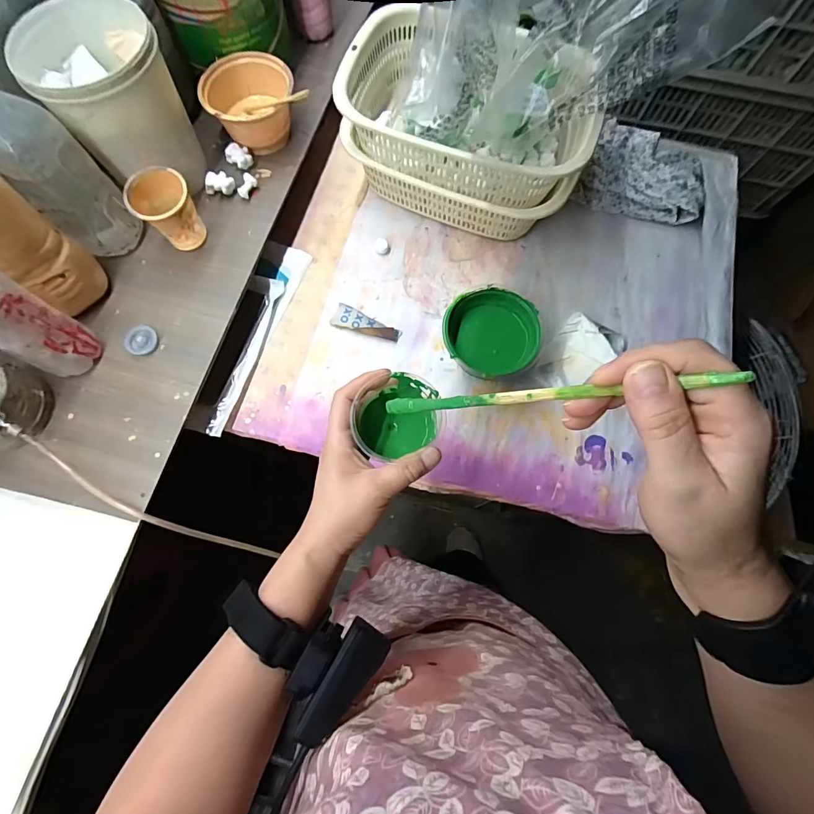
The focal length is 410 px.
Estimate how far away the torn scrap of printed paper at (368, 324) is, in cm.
53.9
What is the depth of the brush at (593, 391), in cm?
22.0
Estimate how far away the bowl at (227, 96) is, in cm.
54.2
